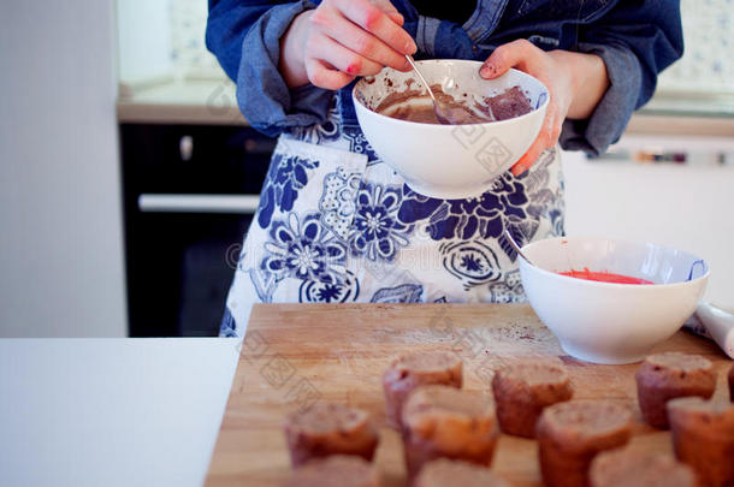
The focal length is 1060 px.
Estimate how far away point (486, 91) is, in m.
0.890
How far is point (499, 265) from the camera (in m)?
1.011
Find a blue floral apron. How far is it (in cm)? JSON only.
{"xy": [382, 229], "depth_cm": 99.4}
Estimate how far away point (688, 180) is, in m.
1.650
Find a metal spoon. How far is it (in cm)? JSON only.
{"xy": [437, 105], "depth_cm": 87.2}
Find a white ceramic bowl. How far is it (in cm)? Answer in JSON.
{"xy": [449, 143], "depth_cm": 78.6}
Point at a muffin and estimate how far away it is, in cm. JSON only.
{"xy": [448, 427], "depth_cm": 69.2}
